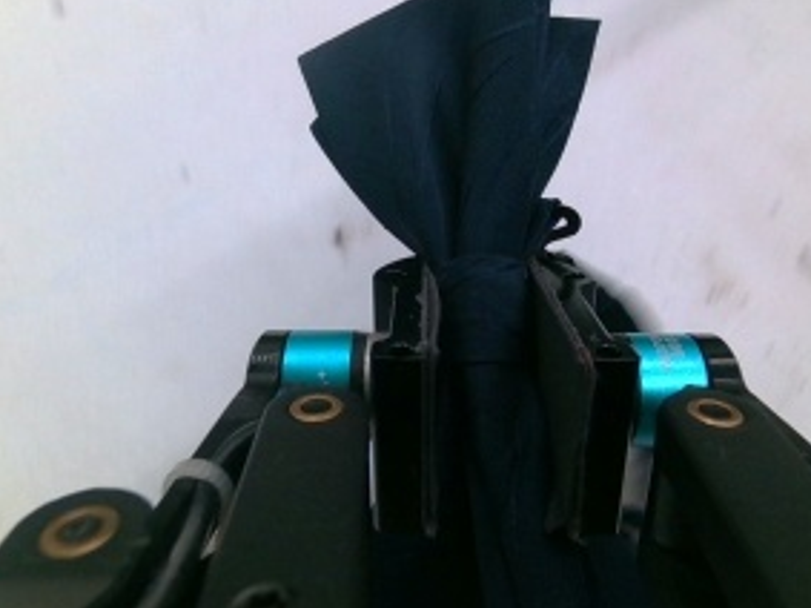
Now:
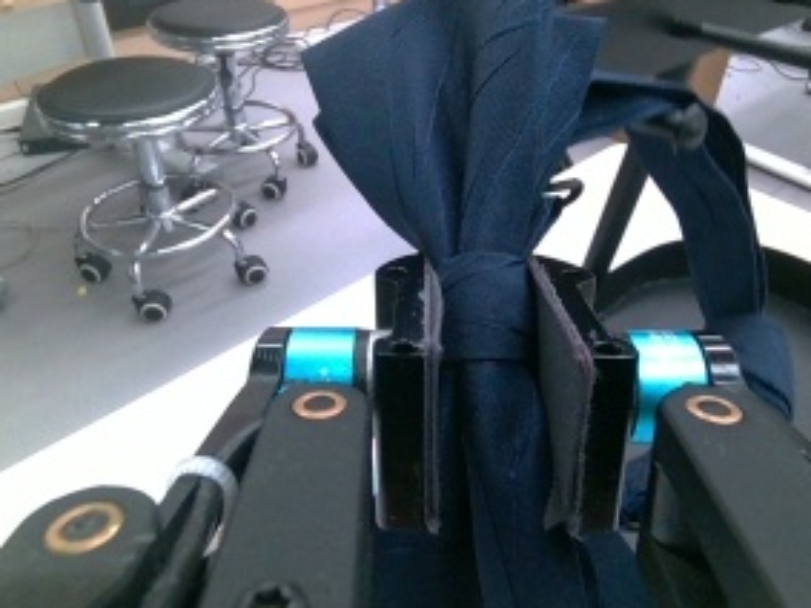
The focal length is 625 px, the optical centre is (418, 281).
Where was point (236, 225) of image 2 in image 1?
out of view
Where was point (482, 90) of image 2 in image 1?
moved
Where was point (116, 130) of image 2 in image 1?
out of view
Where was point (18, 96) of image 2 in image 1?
out of view
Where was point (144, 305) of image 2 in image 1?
out of view
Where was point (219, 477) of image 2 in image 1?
on the gripper
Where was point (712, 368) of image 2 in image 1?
on the gripper
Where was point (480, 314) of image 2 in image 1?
moved
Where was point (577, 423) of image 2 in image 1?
on the gripper
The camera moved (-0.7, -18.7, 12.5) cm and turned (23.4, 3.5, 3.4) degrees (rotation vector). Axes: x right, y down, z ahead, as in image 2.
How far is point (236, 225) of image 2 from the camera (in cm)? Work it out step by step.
Same point in image 1: out of view, so can't triangulate
Depth by eye: about 150.4 cm
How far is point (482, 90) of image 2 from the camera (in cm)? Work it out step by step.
Same point in image 1: it moved, so can't triangulate
Depth by eye: about 9.6 cm
